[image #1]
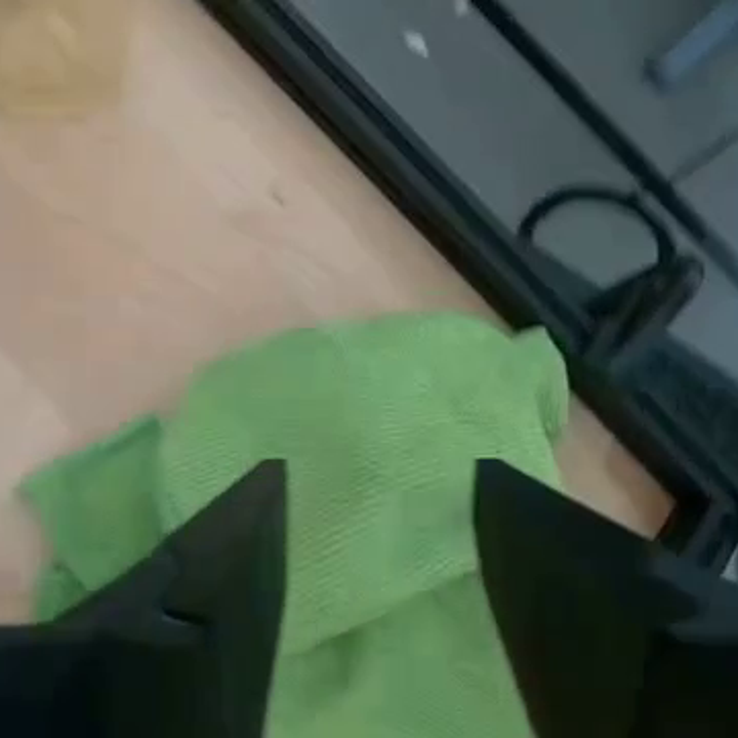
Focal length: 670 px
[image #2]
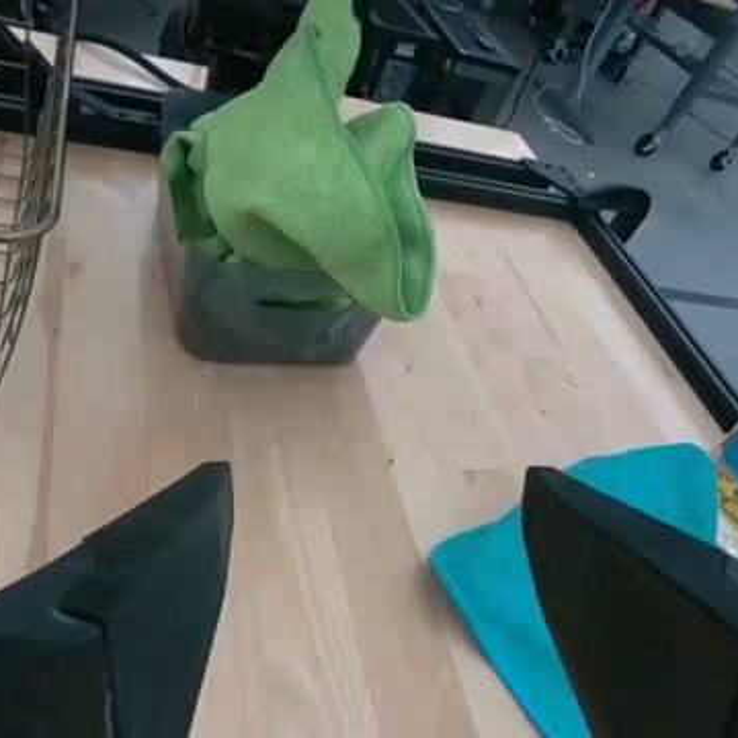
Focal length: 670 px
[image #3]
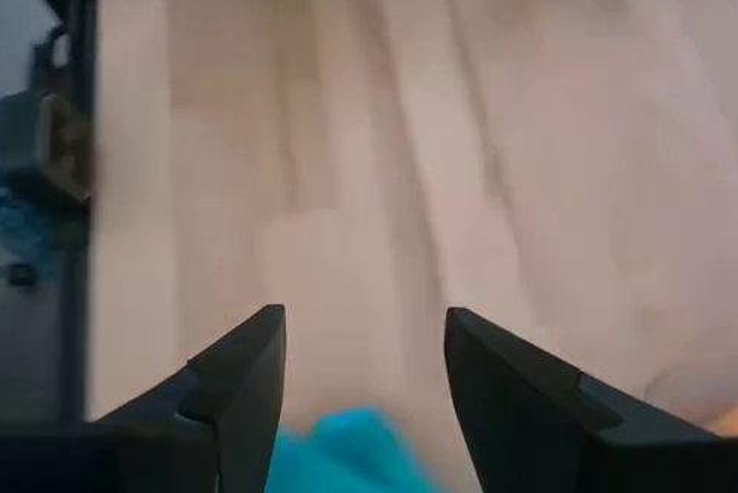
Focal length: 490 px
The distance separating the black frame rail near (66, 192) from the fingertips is 20.4 cm.
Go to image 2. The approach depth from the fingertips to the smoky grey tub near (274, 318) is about 27.1 cm.
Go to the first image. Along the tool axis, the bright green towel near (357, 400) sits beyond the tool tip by 8.5 cm.
